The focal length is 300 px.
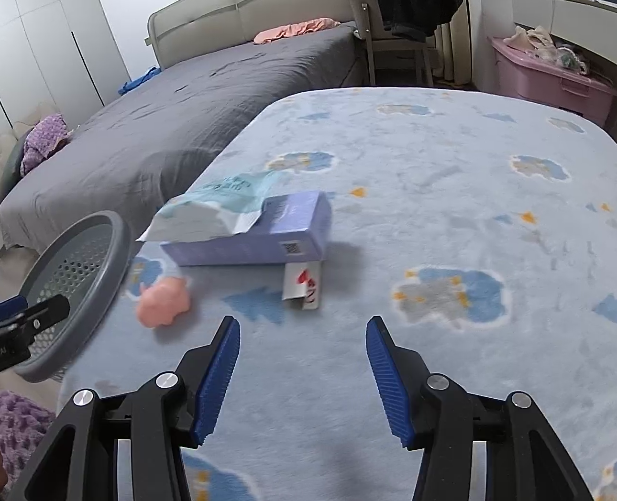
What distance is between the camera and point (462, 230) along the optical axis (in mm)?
226

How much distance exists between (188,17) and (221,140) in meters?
2.394

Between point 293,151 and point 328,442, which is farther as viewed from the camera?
point 293,151

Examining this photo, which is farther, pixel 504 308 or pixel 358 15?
pixel 358 15

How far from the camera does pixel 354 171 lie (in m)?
0.314

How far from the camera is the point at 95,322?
230mm

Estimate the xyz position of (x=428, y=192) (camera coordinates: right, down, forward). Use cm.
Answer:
(11.7, -5.7, 26.7)

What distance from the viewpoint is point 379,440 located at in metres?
0.136

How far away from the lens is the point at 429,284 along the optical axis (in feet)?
0.656

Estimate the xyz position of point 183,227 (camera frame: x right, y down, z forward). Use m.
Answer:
(-0.094, -0.018, 0.208)

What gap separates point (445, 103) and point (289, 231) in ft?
1.311

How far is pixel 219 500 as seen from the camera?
0.400ft

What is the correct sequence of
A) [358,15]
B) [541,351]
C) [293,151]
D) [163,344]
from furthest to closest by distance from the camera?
1. [358,15]
2. [293,151]
3. [163,344]
4. [541,351]

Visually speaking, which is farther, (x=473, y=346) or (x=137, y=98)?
(x=137, y=98)

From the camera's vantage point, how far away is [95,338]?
0.733 ft

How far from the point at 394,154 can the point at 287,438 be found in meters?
0.308

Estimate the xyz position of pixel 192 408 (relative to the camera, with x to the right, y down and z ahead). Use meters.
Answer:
(-0.031, 0.042, 0.066)

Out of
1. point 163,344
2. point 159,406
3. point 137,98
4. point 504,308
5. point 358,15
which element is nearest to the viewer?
point 159,406

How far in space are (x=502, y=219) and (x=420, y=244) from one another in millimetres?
90

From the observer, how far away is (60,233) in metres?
0.664

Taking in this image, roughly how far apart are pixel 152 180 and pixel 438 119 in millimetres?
452

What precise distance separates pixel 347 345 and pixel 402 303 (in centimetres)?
4.8

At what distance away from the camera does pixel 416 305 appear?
7.52 inches
